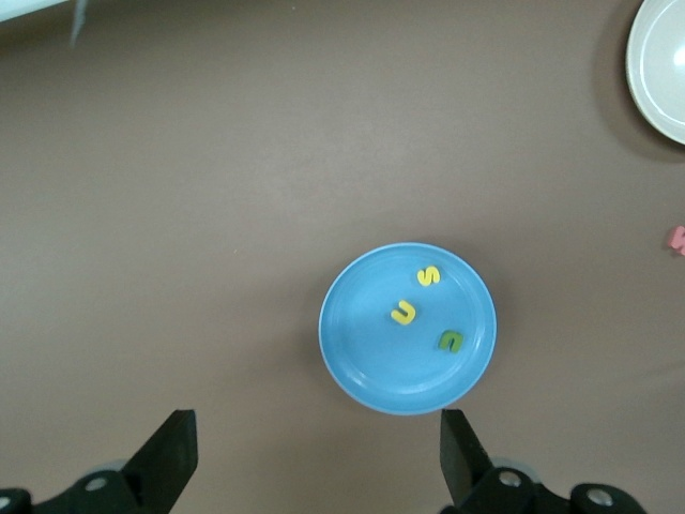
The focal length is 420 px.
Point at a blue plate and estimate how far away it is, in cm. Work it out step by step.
Position in the image: (410, 363)
Edges: (319, 328), (496, 328)
Size in pixels = 496 - 319 = 177 px
Physical size ≈ 19.6 cm
Depth = focal length * physical size / size in pixels = 420 * 19.6 / 177 = 46.5 cm
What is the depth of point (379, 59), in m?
0.442
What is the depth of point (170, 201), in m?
0.468
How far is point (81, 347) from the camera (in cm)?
49.4
